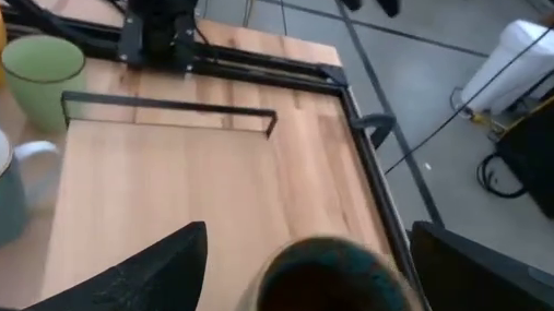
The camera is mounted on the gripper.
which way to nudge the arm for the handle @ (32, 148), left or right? Left.
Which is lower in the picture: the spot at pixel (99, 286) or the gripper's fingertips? The spot at pixel (99, 286).
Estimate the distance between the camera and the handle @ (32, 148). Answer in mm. 351 mm.
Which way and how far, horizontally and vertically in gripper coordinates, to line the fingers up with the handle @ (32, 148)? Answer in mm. 259 mm to the left, 44 mm down.
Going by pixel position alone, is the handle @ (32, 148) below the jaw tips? No.
